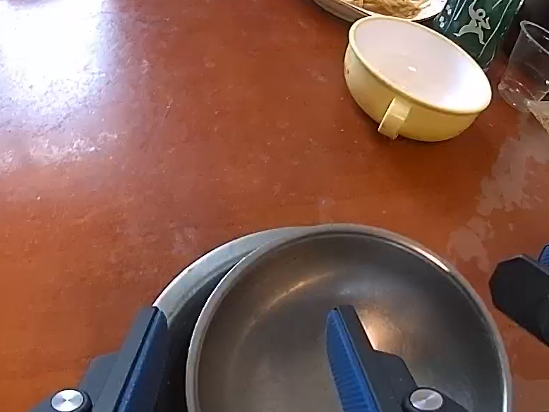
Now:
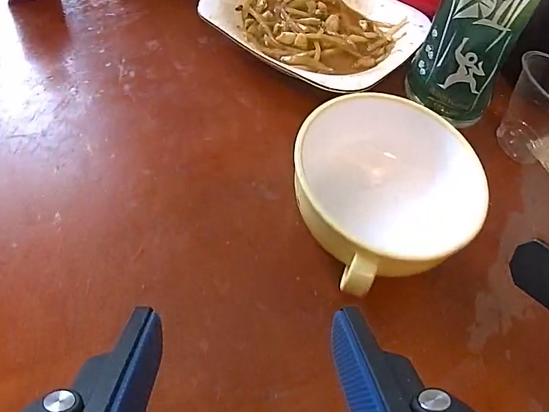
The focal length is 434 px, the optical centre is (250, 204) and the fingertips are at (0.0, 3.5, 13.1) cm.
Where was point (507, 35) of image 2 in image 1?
out of view
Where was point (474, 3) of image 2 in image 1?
out of view
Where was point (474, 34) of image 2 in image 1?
out of view
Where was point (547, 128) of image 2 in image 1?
[539, 90]
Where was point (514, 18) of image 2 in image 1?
out of view
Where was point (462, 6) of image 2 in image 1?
out of view
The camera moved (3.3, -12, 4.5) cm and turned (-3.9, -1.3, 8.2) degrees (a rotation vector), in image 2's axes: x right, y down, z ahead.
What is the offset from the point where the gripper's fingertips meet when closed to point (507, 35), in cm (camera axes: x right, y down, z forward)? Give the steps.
Match in image 1: out of view, so can't triangulate
Estimated depth ≈ 23.4 cm
Right of the camera ≈ 16.9 cm
Down from the camera ≈ -11.2 cm
Offset = (right, down, depth) − fingertips = (16.9, -11.2, 23.4) − (0.0, 3.5, 13.1) = (16.9, -14.7, 10.3) cm
Between the fingers? no
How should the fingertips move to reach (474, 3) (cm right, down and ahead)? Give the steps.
Match in image 1: out of view, so can't triangulate
Estimated depth ≈ 22.9 cm
Right of the camera ≈ 14.3 cm
Down from the camera ≈ -12.9 cm
Offset = (right, down, depth) − fingertips = (14.3, -12.9, 22.9) − (0.0, 3.5, 13.1) = (14.3, -16.4, 9.8) cm
Between the fingers? no
